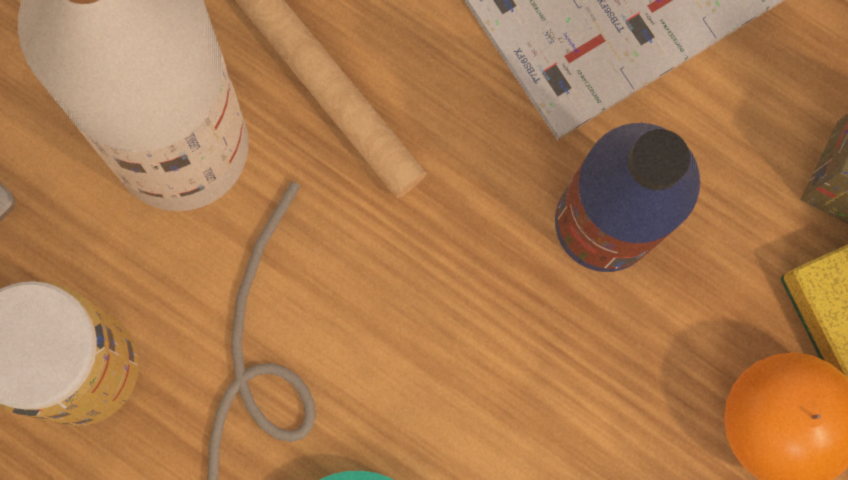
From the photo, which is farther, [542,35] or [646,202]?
[542,35]

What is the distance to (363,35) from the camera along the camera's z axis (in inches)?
35.19

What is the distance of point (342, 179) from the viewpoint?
87.6cm

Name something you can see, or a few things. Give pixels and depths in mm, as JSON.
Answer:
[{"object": "jar", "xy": [62, 356], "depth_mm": 714}]

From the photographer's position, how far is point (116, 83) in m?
0.63

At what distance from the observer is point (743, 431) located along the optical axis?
0.80m

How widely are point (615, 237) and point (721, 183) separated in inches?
5.86

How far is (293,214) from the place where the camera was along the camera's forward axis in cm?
87.0

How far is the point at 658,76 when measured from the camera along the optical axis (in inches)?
34.99

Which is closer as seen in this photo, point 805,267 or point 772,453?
point 772,453

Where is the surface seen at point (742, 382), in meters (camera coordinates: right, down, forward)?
(0.190, 0.085, 0.814)

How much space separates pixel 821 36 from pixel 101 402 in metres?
0.52

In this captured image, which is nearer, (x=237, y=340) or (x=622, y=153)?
(x=622, y=153)

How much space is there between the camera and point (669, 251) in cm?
87.5

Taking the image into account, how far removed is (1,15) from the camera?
0.89 metres

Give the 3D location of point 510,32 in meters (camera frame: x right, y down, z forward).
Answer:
(0.056, -0.135, 0.888)

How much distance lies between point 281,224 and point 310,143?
0.06 m

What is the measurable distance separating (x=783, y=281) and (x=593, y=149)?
0.623ft
